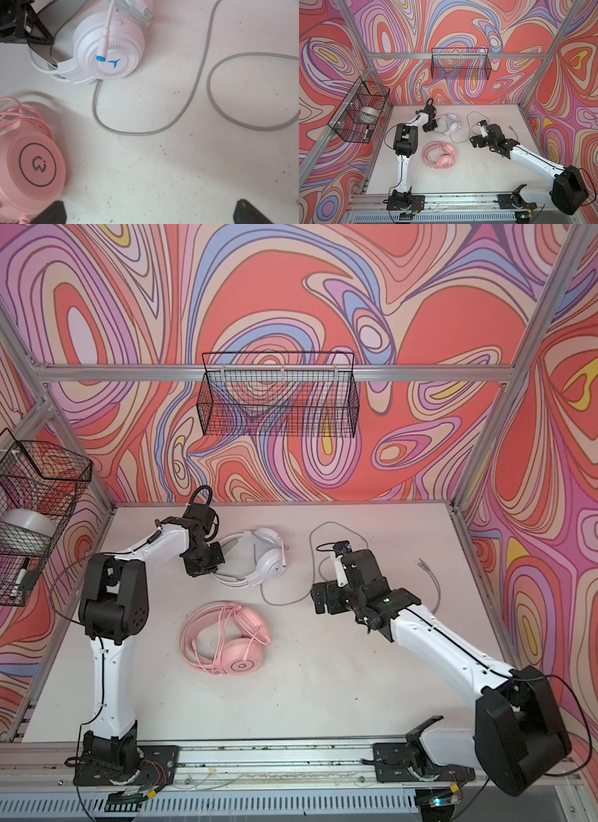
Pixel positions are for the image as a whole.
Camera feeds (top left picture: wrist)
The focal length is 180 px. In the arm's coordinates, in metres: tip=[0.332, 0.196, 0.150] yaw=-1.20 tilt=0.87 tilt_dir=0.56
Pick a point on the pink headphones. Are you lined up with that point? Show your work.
Pink headphones: pixel (27, 165)
Where the gripper would land if lowered straight down: (171, 195)
Gap right in the picture ≈ -0.155 m
Gap up in the picture ≈ 0.031 m
Picture right, in the arm's axes = (cos(yaw), sin(yaw)) = (cos(-1.20), sin(-1.20)) = (0.362, -0.932)
Picture up, in the arm's axes = (-sin(yaw), cos(yaw)) = (0.932, 0.362)
Move = gap right × picture right + gap up × picture up = -0.155 × (0.362, -0.932) + 0.031 × (0.932, 0.362) = (-0.027, 0.156) m
Target = tip + move = (0.332, 0.196) + (-0.027, 0.156) = (0.305, 0.352) m
Length of the move = √((-0.027)² + 0.156²) = 0.158 m
Lined up (within 0.02 m)? 0.158 ≥ 0.02, so no
